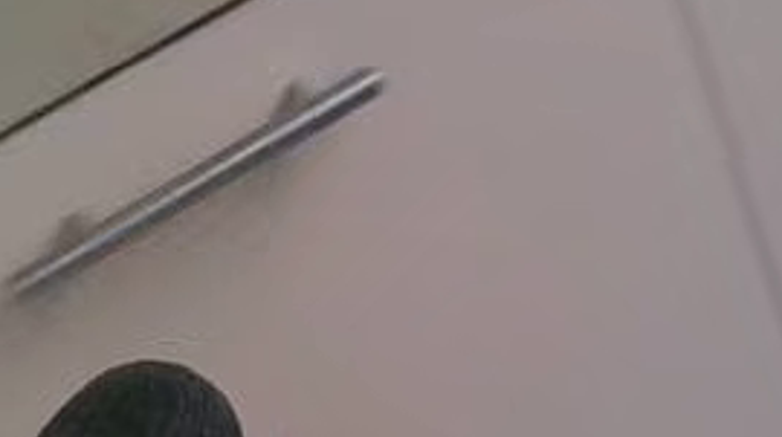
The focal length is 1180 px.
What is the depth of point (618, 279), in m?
0.53
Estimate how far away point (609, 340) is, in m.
0.54
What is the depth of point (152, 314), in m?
0.46
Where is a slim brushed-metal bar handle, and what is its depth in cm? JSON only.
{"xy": [302, 117], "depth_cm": 41.7}
